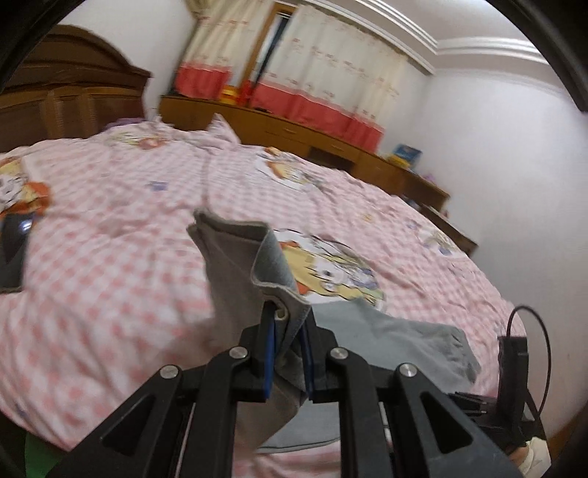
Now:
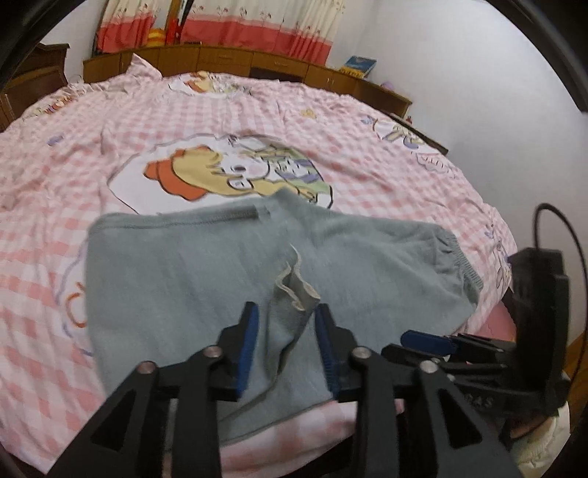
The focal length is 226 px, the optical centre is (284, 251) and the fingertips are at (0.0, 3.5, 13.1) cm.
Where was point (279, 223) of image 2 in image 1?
[357, 321]
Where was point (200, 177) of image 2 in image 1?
[300, 274]
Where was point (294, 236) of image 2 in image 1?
[364, 330]
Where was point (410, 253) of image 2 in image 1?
[431, 346]
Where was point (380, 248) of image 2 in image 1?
[412, 341]
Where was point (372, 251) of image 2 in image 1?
[407, 343]
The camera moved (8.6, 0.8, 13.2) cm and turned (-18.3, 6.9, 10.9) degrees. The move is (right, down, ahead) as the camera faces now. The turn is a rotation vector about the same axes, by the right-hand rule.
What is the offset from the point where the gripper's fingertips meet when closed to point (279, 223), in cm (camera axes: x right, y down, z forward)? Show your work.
In image 1: (357, 321)
Lens distortion: too large to triangulate
Depth ≈ 22.1 cm
Right of the camera = (x − centre x) × depth / focal length = (279 − 284) × 22.1 / 226 = -0.5 cm
Down from the camera = (y − centre y) × depth / focal length = (223 − 251) × 22.1 / 226 = -2.7 cm
Offset = (right, down, depth) − fingertips = (-0.5, -2.7, 22.1) − (0.0, 3.5, 13.1) = (-0.5, -6.2, 9.0) cm
Is that point where the fingertips would close? no
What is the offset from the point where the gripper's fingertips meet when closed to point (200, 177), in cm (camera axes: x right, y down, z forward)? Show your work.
In image 1: (300, 274)
Lens distortion: too large to triangulate
Depth ≈ 26.0 cm
Right of the camera ≈ -10.7 cm
Down from the camera ≈ -9.3 cm
Offset = (right, down, depth) − fingertips = (-10.7, -9.3, 26.0) − (0.0, 3.5, 13.1) = (-10.7, -12.8, 12.9) cm
Is that point where the fingertips would close? no
